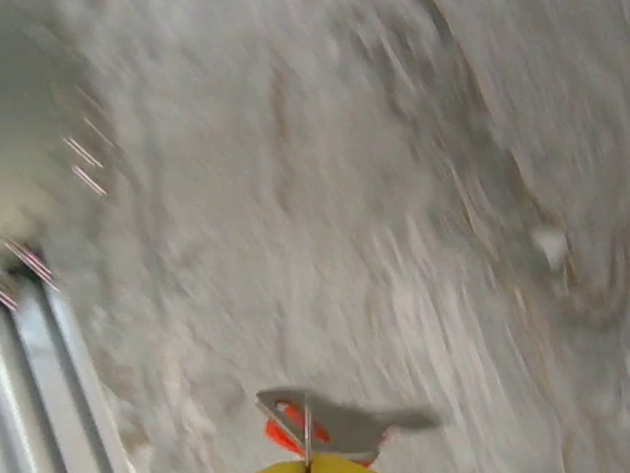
Please report the distance between the lens and the spot at x=622, y=154. I need it in centimeters.
34.4 cm
Please tell me the depth of the spot at x=314, y=223 as seen from the camera. I need it in centimeters.
36.9 cm
What's the distance to the spot at x=614, y=154 from the camera position, in centimeters?
34.5 cm
how far apart the spot at x=314, y=223 and the spot at x=404, y=460
I need it in centimeters.
15.6 cm
distance from camera to the spot at x=404, y=460, in centimeters?
31.0 cm
